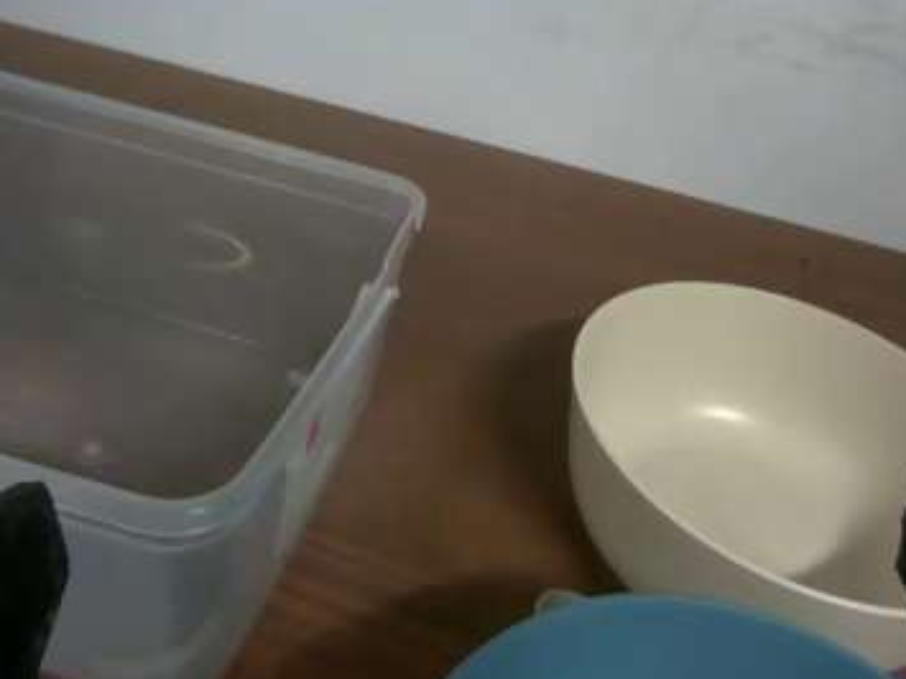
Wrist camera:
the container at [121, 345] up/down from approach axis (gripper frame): Down 13.1 centimetres
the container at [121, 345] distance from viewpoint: 36.8 centimetres
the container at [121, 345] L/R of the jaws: Left
